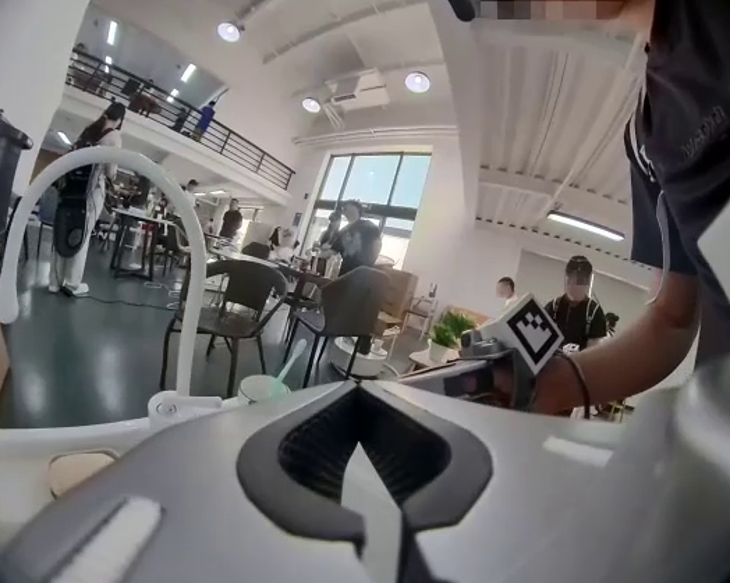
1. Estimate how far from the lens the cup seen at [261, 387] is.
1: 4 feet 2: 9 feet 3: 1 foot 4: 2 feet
3: 1 foot
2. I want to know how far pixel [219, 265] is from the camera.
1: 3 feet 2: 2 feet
1: 3 feet
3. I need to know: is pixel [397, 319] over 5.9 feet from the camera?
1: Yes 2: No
1: Yes
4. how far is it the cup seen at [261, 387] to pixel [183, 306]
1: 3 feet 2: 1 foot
1: 3 feet
